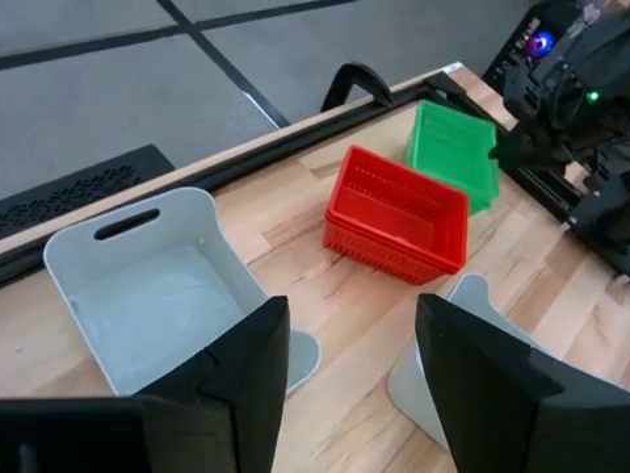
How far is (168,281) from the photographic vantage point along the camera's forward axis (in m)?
0.401

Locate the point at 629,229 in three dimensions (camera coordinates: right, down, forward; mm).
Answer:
(451, -10, 605)

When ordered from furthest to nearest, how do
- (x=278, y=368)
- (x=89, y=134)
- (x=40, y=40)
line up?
1. (x=40, y=40)
2. (x=89, y=134)
3. (x=278, y=368)

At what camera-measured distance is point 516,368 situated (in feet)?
0.219

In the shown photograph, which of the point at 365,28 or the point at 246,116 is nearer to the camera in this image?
the point at 246,116

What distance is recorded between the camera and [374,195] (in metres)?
0.536

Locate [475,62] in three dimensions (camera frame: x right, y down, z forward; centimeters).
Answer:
(104.9, -113.5, 277.6)

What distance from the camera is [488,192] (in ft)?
1.797

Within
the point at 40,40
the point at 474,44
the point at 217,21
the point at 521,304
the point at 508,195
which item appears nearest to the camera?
the point at 521,304

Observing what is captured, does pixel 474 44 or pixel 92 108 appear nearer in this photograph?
pixel 92 108

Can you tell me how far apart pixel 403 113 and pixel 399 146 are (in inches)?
3.18

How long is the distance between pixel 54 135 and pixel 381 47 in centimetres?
184.4

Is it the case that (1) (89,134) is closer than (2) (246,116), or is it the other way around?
(1) (89,134)

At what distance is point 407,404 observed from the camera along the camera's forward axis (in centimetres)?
40.3

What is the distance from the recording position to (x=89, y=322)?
35.6 centimetres

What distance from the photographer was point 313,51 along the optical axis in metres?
2.255

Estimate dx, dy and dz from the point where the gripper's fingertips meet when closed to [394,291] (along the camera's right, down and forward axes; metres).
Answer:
(0.080, 0.042, 0.374)

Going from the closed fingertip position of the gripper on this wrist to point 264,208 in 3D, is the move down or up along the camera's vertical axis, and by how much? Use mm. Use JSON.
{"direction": "up", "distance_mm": 53}

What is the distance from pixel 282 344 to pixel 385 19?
306.7cm

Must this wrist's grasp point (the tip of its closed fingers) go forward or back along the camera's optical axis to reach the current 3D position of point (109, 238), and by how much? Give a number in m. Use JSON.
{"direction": "forward", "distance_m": 0.247}

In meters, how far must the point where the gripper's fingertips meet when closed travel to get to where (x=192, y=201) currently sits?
0.301

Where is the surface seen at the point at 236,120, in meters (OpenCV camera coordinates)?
(-0.321, -0.477, 1.750)

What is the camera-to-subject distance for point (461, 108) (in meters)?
0.739

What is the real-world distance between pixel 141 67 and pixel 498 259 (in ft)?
5.532

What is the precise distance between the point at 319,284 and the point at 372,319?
67mm

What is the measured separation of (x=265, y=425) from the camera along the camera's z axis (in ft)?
0.254

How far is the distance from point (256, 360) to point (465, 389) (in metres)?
0.039
